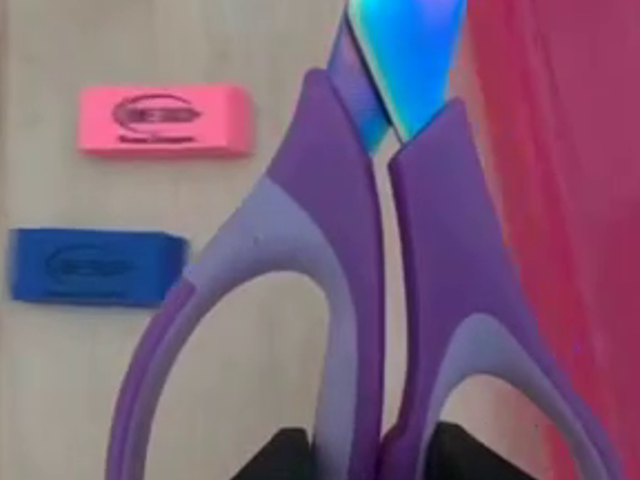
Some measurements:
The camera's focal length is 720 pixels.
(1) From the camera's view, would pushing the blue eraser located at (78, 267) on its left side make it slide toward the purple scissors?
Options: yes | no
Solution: yes
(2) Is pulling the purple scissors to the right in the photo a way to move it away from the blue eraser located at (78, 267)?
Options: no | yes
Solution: yes
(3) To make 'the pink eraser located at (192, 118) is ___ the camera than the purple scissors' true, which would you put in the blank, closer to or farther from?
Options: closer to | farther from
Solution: farther from
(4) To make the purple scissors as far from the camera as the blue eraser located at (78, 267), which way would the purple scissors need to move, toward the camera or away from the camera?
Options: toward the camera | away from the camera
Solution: away from the camera
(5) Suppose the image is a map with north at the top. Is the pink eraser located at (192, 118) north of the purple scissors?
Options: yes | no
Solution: yes
